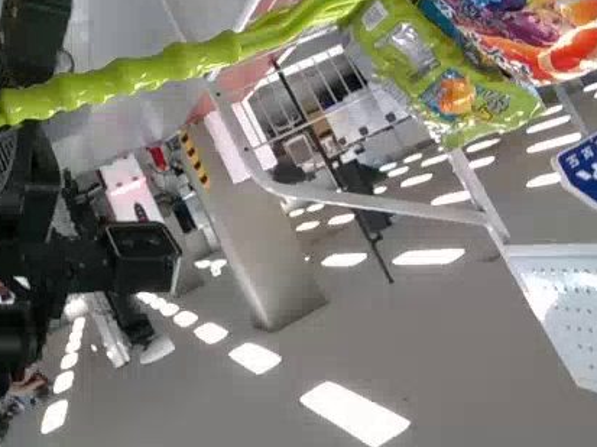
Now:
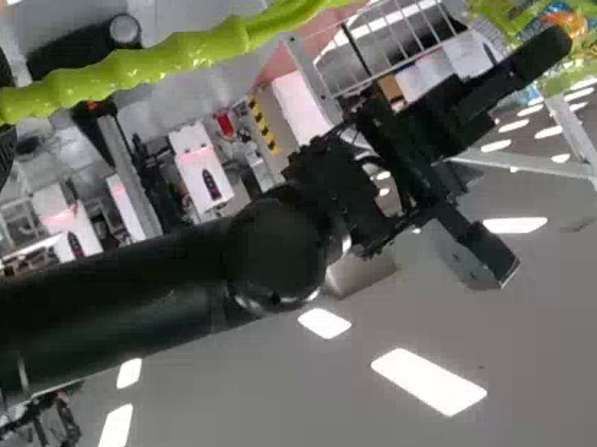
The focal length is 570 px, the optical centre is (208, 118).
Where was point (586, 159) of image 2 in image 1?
[481, 207]
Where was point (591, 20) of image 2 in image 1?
[479, 88]
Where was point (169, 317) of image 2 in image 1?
moved
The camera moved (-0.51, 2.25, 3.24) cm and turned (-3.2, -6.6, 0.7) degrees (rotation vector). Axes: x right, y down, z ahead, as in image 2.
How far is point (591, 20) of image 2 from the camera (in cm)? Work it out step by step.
In image 1: (479, 88)
Lens distortion: small
Without the rotation = (479, 88) rotated by (3.2, 6.6, -0.7) degrees = (566, 49)
Parallax in y = 49 - 20 = 29 px
Pixels from centre = 49 - 118 = -69 px
Depth = (focal length * move down - pixels from centre * move ahead) / parallax = (570 * 2.25 - (-69) * 3.24) / 29 = (1282.5 - (-223.56)) / 29 = 1506.06 / 29 = 51.9 cm
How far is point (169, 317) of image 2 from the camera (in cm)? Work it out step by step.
In image 1: it moved, so can't triangulate
Estimated depth ≈ 35.4 cm
